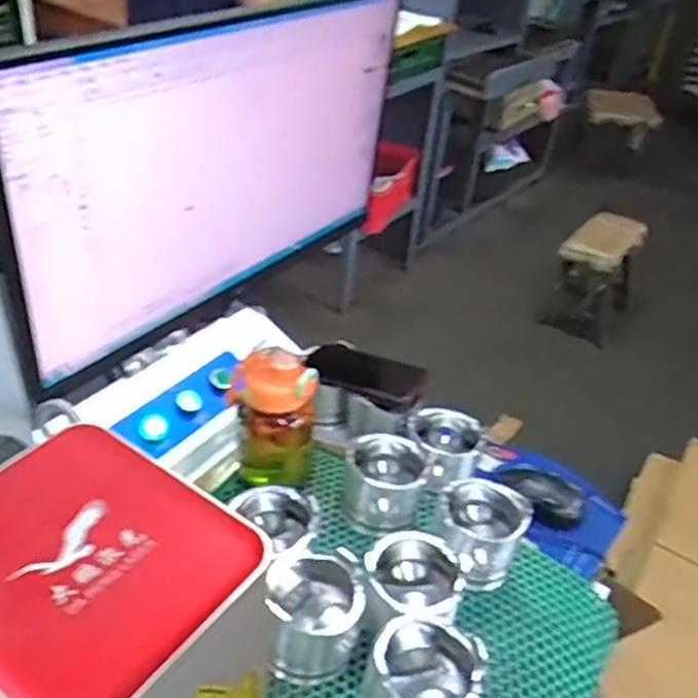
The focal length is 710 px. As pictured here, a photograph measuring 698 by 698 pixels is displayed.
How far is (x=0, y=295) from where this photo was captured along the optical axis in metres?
0.524

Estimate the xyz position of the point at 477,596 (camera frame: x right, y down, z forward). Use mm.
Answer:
(136, 260, 746)

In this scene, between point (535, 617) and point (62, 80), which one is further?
point (535, 617)

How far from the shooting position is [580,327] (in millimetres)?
2759

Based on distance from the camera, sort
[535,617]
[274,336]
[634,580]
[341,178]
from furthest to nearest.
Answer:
[634,580] > [274,336] > [341,178] > [535,617]

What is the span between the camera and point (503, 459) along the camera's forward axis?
0.954m

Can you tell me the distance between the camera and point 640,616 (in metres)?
0.979

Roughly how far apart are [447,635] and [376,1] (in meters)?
0.600

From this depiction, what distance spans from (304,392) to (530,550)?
0.317 meters

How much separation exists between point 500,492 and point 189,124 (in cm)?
48.8

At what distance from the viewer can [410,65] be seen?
2.351 meters

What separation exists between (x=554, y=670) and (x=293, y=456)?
361 mm

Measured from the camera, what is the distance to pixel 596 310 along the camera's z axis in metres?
2.648

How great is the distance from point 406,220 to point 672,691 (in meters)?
1.738

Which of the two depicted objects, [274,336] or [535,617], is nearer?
[535,617]

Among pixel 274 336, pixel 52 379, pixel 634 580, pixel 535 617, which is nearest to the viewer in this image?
pixel 52 379

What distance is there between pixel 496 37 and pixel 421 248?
803mm

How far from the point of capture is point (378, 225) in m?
2.410

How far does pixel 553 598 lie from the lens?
76.2cm

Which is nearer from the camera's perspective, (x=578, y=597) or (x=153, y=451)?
(x=578, y=597)

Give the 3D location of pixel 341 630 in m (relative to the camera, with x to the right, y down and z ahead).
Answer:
(-0.006, 0.251, 0.630)

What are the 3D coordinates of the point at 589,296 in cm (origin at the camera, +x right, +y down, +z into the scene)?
(88.4, -19.3, 262.7)

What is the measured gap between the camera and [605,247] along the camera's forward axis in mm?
2507
